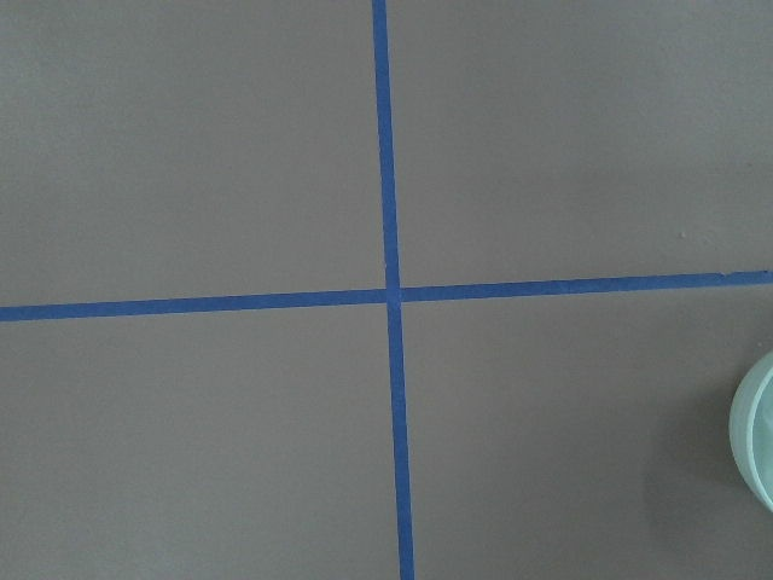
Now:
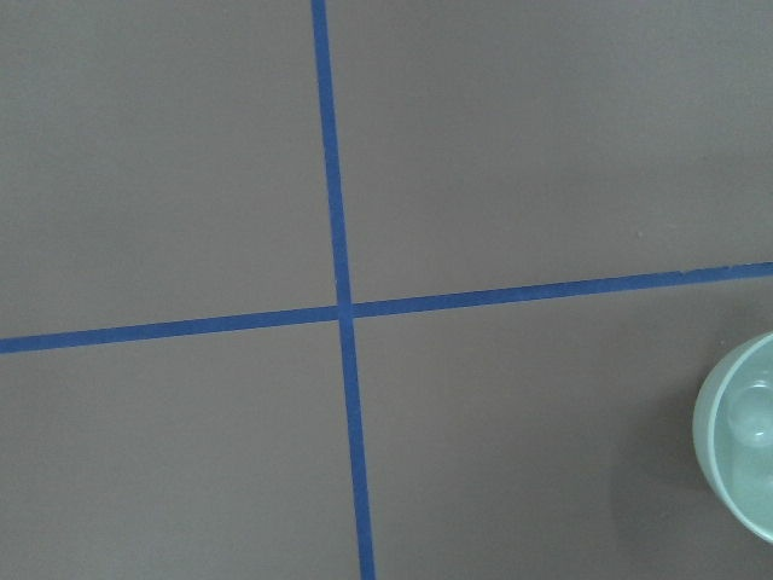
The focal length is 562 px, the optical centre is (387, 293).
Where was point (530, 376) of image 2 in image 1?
[569, 367]
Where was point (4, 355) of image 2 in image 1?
[61, 321]
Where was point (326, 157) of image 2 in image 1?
[382, 145]
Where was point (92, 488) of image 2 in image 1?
[140, 454]
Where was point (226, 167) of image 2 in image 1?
[284, 149]
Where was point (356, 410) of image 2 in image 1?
[399, 391]
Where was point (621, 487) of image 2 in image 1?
[652, 479]
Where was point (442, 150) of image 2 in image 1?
[495, 143]
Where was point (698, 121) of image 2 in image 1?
[746, 127]
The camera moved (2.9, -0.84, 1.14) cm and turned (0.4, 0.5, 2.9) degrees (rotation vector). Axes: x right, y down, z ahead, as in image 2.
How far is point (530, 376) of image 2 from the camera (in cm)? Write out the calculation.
Same point in image 1: (569, 367)
Lens distortion: small
Without the rotation = (569, 367) rotated by (-0.4, -0.5, -2.9) degrees = (567, 362)
Disparity in x = 567 - 530 = 37 px
Pixels from centre = 567 - 387 = 180 px
Depth = (focal length * move right - pixels from centre * move ahead) / disparity = (562 * 2.9 - 180 * 1.14) / 37 = (1629.8 - 205.2) / 37 = 1424.6 / 37 = 38.5 cm
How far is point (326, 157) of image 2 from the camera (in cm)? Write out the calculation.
Same point in image 1: (382, 145)
Lens distortion: small
Without the rotation = (382, 145) rotated by (-0.4, -0.5, -2.9) degrees = (370, 150)
Disparity in x = 370 - 326 = 44 px
Pixels from centre = 370 - 387 = -17 px
Depth = (focal length * move right - pixels from centre * move ahead) / disparity = (562 * 2.9 - (-17) * 1.14) / 44 = (1629.8 - (-19.38)) / 44 = 1649.18 / 44 = 37.5 cm
